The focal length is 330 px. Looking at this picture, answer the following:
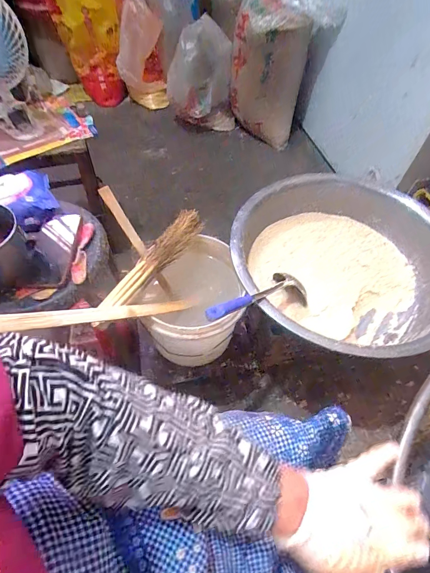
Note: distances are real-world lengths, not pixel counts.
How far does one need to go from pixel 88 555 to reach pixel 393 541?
0.299 metres

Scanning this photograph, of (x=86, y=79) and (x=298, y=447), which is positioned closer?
(x=298, y=447)

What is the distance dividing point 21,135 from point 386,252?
41.43 inches

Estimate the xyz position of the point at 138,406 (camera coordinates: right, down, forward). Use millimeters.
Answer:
(-62, 97, 266)

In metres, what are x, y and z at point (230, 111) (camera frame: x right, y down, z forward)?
(0.071, -0.813, 1.528)

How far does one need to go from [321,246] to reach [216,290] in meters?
0.336

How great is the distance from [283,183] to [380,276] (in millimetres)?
356

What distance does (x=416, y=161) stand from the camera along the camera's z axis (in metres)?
1.101

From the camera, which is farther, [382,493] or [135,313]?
[135,313]

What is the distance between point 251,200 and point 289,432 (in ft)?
1.911

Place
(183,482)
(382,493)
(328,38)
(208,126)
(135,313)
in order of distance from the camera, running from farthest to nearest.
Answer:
1. (208,126)
2. (328,38)
3. (135,313)
4. (382,493)
5. (183,482)

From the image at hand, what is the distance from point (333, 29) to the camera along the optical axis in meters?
1.306

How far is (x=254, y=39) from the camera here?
1.327 meters

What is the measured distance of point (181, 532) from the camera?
368 millimetres

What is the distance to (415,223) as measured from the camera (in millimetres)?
860

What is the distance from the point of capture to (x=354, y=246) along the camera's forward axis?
89.8 centimetres

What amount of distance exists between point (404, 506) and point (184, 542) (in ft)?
0.785

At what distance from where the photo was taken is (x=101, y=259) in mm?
660

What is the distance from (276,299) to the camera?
31.38 inches

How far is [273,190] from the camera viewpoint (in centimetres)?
88.2

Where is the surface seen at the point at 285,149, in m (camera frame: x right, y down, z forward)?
(0.358, -0.698, 1.680)

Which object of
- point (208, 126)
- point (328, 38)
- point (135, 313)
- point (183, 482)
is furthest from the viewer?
point (208, 126)

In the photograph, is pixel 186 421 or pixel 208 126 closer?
pixel 186 421
